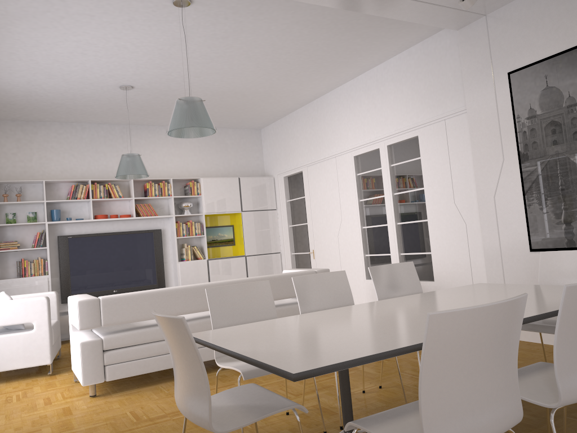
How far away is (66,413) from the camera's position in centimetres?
394

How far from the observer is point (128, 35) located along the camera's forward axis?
17.3 ft

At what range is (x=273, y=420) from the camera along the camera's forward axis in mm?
3364

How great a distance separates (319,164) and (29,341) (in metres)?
4.93

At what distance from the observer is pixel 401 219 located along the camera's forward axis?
670 centimetres

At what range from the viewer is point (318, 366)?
1.81m

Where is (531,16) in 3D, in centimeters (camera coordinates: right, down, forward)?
(230, -179, 473)

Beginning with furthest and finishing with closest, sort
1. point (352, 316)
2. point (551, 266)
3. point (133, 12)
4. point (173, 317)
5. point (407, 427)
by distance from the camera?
1. point (133, 12)
2. point (551, 266)
3. point (352, 316)
4. point (173, 317)
5. point (407, 427)

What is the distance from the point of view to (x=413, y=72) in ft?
20.8

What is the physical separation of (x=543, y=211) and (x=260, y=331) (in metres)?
3.31

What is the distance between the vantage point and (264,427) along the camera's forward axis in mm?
3254

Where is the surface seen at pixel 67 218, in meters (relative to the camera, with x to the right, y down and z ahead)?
(-3.52, 0.20, 7.94)

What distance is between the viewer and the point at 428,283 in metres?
6.26

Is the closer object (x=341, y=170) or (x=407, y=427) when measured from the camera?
(x=407, y=427)

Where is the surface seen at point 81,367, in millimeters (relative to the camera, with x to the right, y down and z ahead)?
(-1760, 1370, 4247)

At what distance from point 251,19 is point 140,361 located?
352cm

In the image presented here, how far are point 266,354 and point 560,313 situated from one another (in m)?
1.16

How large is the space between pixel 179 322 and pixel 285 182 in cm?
746

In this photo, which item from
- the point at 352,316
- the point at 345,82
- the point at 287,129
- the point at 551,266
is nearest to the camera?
the point at 352,316

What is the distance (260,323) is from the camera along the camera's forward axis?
2.92 metres

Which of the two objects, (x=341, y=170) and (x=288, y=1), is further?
(x=341, y=170)

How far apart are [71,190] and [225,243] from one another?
112 inches
